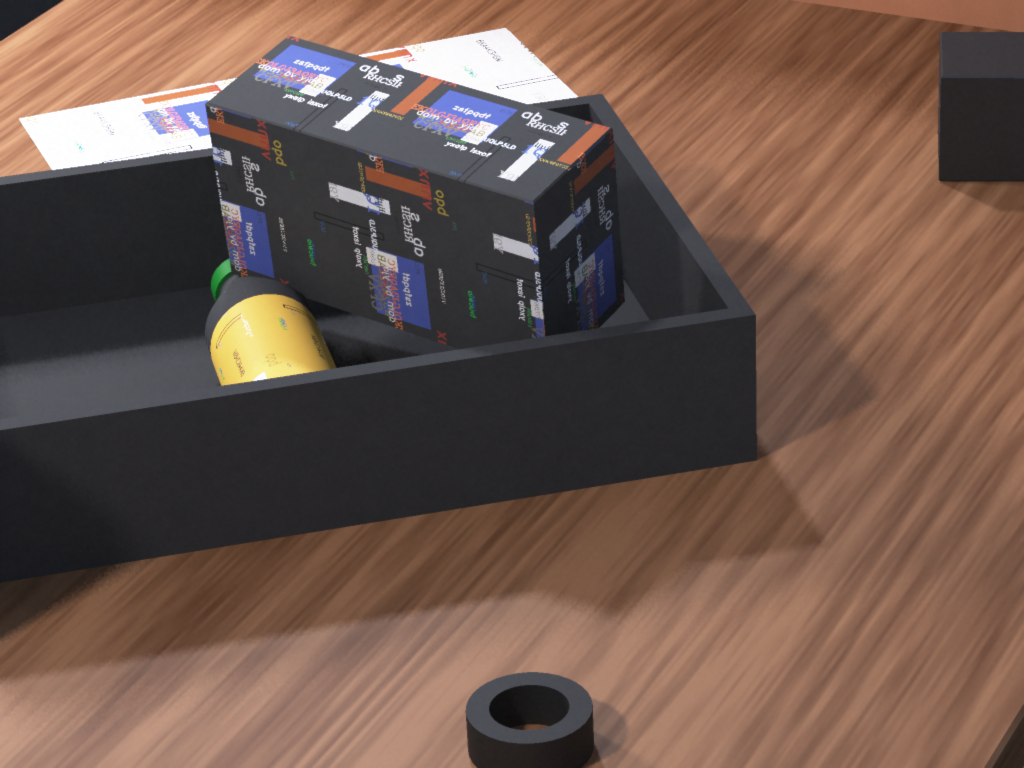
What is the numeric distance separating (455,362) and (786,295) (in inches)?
10.40

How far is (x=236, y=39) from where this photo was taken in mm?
1997

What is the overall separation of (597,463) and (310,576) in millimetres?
145

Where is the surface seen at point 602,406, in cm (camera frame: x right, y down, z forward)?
(4.0, 1.0, 149.6)

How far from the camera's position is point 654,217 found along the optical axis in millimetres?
1608

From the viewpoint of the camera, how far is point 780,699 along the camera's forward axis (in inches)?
53.47

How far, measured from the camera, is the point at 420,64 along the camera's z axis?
1952mm

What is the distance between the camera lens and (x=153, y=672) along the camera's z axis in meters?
1.395

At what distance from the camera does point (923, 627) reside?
1.401 metres

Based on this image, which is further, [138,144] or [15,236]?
[138,144]

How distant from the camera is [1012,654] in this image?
138.0cm

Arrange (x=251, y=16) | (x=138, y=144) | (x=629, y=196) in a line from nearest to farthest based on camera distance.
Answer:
(x=629, y=196) < (x=138, y=144) < (x=251, y=16)

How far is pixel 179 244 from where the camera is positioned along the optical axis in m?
1.687

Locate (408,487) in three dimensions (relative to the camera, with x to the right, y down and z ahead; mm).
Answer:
(-46, 46, 1491)

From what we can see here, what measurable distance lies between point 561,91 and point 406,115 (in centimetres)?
37.8

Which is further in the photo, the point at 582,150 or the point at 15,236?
the point at 15,236

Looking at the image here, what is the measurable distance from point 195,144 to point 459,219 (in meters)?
0.391

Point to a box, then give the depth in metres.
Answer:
(416,198), 1.518 metres
